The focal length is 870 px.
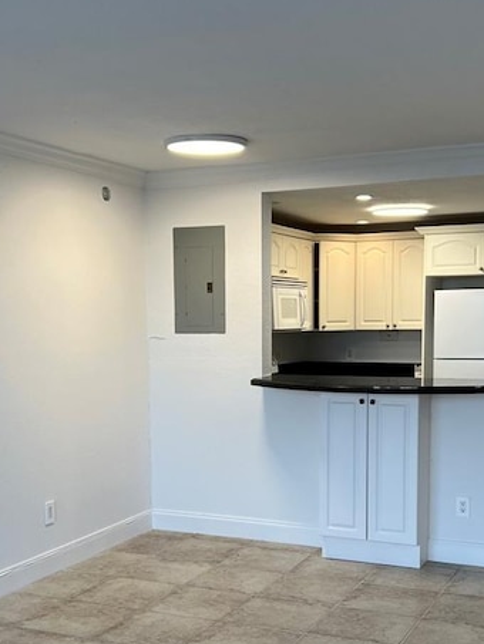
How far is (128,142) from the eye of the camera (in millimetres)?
4470

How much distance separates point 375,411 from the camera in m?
4.78

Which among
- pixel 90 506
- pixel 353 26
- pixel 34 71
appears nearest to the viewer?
pixel 353 26

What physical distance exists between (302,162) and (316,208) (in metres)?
0.98

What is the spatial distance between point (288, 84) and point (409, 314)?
3.94 meters

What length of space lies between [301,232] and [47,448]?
298 centimetres

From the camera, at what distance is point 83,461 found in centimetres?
492

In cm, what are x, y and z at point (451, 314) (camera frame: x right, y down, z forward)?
(152, -5, 634)

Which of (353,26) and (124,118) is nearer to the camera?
(353,26)

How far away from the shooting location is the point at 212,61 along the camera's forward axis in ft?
10.1

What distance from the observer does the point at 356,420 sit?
190 inches

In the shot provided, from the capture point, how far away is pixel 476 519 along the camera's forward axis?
15.5 ft

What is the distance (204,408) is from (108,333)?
0.76 meters

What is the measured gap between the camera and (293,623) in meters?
3.84

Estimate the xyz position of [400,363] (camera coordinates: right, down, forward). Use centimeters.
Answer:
(134, 35, 735)

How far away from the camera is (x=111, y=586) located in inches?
174

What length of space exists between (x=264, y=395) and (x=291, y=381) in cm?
34

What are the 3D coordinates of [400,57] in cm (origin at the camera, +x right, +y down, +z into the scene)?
(54, -89, 304)

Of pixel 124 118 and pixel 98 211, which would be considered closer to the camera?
pixel 124 118

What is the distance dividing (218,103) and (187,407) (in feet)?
7.59

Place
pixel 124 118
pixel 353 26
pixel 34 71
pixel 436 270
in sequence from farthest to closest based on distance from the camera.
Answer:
pixel 436 270, pixel 124 118, pixel 34 71, pixel 353 26

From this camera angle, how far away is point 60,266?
4.77 metres

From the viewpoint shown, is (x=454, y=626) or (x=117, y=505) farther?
(x=117, y=505)
